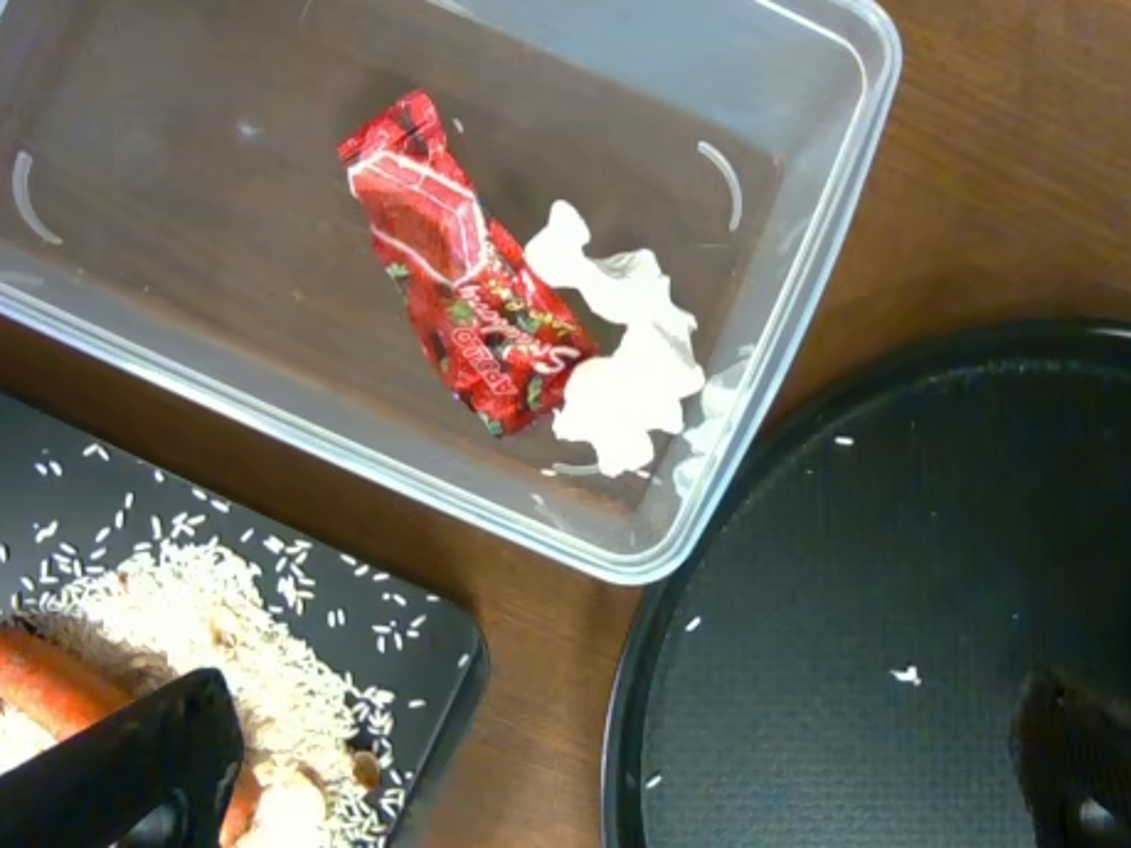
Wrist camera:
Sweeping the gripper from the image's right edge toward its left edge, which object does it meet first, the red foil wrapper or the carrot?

the red foil wrapper

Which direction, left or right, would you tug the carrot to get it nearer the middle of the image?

right

